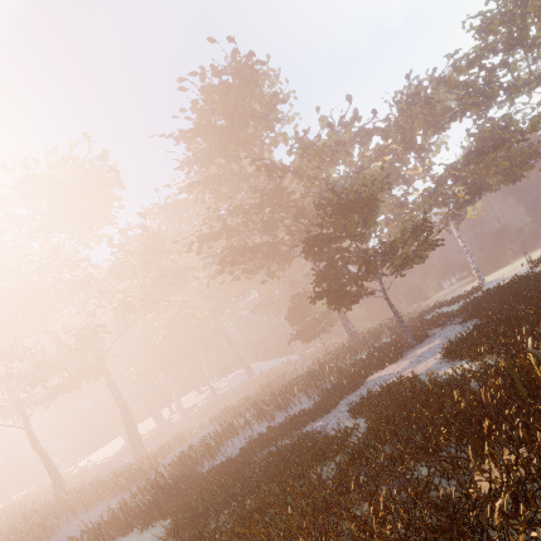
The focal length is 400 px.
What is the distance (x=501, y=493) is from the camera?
4.38 metres

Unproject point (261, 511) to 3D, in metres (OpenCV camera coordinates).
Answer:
(-0.18, 5.35, 8.55)

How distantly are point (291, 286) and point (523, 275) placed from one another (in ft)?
114

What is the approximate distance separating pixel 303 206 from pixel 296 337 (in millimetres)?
15031

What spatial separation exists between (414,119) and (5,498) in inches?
2795

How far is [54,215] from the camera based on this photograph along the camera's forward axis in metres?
47.3

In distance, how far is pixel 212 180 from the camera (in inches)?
1561

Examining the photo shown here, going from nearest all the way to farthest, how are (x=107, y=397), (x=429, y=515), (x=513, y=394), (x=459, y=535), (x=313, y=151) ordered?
(x=459, y=535)
(x=429, y=515)
(x=513, y=394)
(x=313, y=151)
(x=107, y=397)

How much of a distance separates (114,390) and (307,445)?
40904 mm

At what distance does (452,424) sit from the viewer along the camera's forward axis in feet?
23.5

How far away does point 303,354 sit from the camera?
58.7 meters

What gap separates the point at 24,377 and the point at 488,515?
1535 inches

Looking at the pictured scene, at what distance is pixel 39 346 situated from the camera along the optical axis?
161 feet

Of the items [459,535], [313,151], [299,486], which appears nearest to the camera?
[459,535]

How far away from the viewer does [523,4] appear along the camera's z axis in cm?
2683

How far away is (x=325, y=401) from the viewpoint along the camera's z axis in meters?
16.3

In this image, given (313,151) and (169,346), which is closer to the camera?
(313,151)

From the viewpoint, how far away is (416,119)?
1530 inches

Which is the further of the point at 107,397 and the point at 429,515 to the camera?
the point at 107,397

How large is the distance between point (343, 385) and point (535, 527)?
48.0ft

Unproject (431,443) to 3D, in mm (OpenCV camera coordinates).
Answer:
(2903, 3107, 6764)

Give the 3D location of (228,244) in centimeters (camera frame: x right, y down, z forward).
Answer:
(-358, -222, 3716)

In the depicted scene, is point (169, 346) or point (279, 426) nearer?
point (279, 426)
